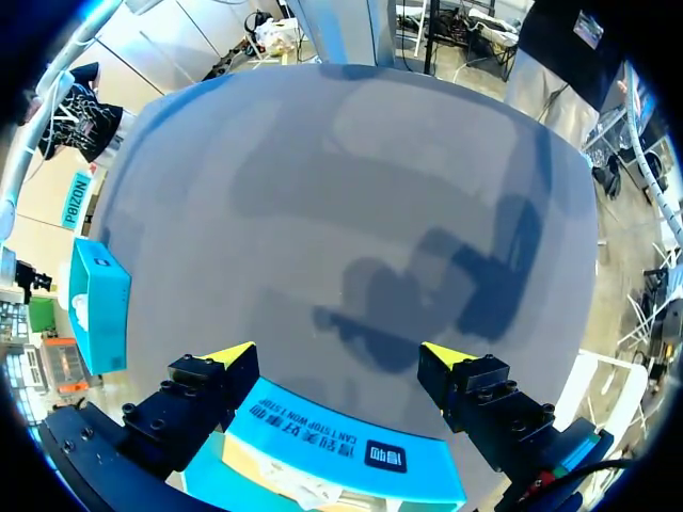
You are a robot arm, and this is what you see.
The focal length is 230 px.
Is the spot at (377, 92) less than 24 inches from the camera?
yep
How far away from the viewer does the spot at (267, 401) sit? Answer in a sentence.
The depth at the spot at (267, 401) is 10.0 inches.
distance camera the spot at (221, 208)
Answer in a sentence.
Looking through the camera, the spot at (221, 208) is about 14.3 inches away.
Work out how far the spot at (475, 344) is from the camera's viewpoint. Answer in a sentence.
The spot at (475, 344) has a depth from the camera of 10.3 inches.
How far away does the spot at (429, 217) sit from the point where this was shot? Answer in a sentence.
The camera is separated from the spot at (429, 217) by 11.7 inches.
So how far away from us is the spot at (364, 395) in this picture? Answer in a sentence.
The depth of the spot at (364, 395) is 11.1 inches.
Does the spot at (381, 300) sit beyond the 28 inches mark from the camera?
nope
